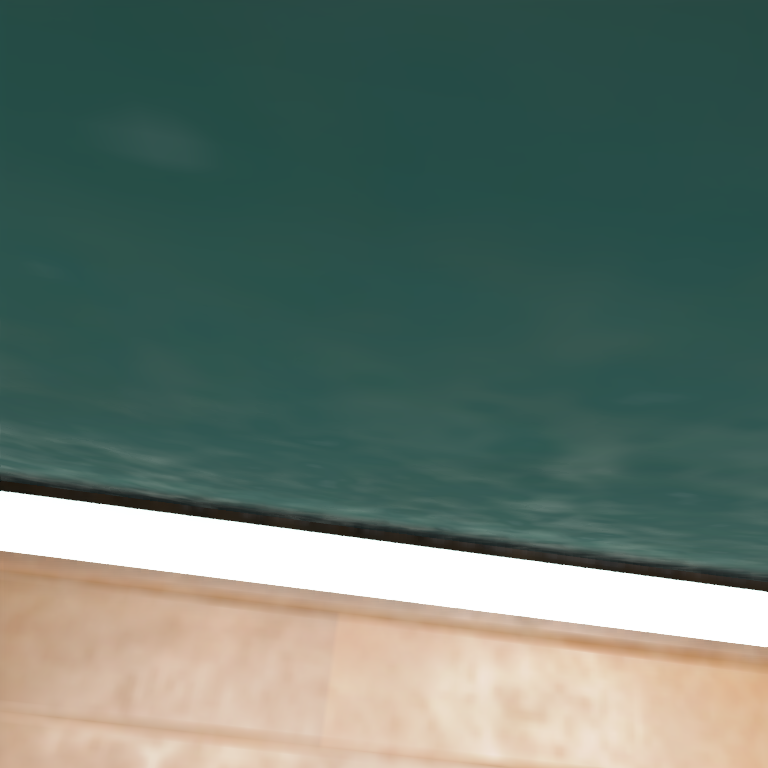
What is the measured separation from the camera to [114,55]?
9.8 cm

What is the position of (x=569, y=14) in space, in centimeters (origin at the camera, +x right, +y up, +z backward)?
(2.7, 5.4, -8.3)

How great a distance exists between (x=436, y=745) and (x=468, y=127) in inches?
27.93

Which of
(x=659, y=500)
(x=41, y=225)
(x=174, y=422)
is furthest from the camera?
(x=659, y=500)

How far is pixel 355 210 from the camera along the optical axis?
0.130 meters

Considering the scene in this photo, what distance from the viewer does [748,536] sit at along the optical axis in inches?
17.86

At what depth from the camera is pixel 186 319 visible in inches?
7.71

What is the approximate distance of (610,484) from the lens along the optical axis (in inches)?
13.62

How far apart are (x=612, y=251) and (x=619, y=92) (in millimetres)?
46

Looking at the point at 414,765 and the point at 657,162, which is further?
the point at 414,765

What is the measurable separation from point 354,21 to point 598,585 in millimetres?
664

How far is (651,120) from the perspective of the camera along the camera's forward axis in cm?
9.8

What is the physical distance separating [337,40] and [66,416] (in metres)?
0.327

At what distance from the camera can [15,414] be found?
1.174 ft

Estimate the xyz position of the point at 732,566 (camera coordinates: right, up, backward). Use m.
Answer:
(0.395, -0.207, -0.637)

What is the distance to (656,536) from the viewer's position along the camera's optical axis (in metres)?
0.506

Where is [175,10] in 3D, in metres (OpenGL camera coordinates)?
(-0.033, 0.059, -0.089)

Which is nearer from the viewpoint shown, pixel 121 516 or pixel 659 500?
pixel 659 500

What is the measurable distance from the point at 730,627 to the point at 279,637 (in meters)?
0.515

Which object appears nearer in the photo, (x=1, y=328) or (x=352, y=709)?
(x=1, y=328)

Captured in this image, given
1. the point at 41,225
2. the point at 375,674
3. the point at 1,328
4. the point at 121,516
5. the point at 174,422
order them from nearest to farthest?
the point at 41,225 < the point at 1,328 < the point at 174,422 < the point at 121,516 < the point at 375,674

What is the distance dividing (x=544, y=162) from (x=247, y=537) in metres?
0.576

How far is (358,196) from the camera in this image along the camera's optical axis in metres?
0.125
